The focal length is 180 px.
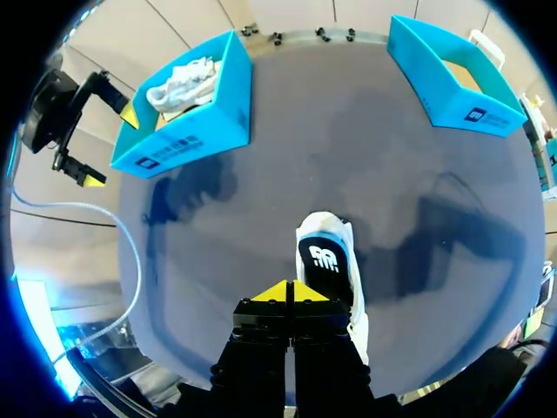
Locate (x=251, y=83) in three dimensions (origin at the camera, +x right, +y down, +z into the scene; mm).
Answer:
(-104, -339, 379)

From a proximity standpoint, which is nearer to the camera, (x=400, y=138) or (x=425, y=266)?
(x=425, y=266)

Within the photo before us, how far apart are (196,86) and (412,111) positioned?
20.73 inches

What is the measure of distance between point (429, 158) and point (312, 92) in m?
0.288

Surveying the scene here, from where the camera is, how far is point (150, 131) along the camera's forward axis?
0.426 meters

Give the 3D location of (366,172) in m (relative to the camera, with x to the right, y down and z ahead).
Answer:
(0.135, -0.074, 0.303)

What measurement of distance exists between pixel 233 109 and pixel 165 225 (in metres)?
0.320

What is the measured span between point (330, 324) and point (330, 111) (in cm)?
37.2

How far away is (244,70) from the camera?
0.331 meters

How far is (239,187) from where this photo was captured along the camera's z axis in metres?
0.349

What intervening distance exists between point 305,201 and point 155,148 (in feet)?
1.085

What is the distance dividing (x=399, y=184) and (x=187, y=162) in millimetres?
461

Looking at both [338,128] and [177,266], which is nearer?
[338,128]

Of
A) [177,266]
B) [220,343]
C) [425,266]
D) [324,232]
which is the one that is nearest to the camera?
[324,232]

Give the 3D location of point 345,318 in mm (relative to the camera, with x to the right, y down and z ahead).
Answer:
(23, 45, 68)

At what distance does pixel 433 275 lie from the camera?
0.255 m

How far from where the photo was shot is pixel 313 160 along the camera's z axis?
32.5cm

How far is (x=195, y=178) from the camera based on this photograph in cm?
37.6

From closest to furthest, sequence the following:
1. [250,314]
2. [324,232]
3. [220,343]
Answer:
[250,314] < [324,232] < [220,343]

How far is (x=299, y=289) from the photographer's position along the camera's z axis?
0.093 metres

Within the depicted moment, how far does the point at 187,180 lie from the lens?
382mm

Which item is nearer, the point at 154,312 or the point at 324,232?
the point at 324,232

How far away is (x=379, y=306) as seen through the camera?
27.2 cm
